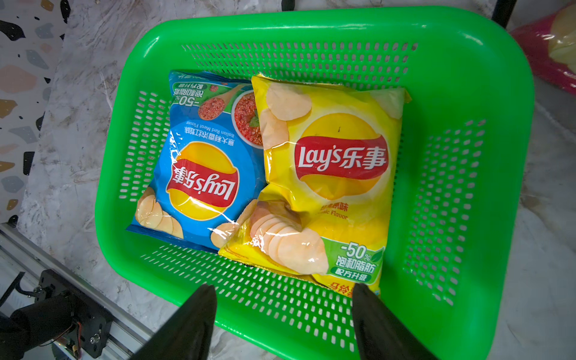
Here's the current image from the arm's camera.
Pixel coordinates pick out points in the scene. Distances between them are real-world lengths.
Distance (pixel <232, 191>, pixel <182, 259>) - 10.1 centimeters
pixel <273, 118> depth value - 18.7 centimeters
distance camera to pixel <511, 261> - 19.8 centimeters
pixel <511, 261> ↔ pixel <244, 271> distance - 27.3 centimeters
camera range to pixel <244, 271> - 23.5 centimeters
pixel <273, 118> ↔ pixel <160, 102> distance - 18.0 centimeters
